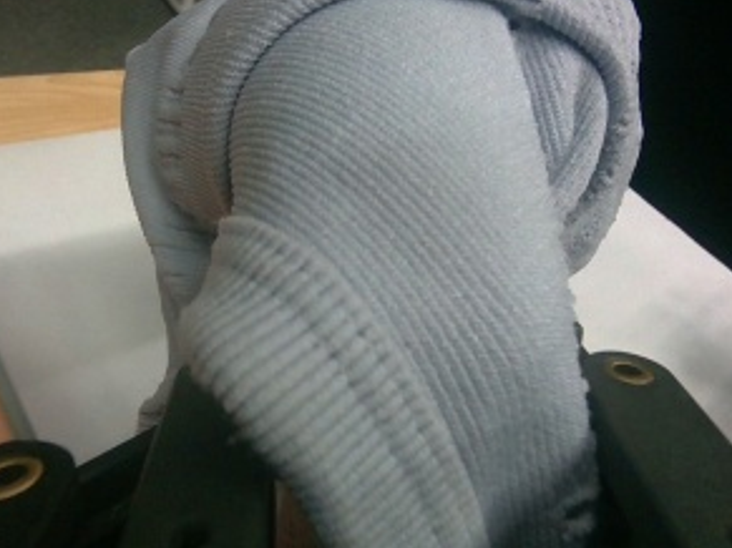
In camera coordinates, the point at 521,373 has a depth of 0.068 meters.
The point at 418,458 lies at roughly 0.064 meters from the camera.
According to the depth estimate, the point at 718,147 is 1.032 meters from the camera.
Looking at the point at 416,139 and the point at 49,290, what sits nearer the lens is the point at 416,139.
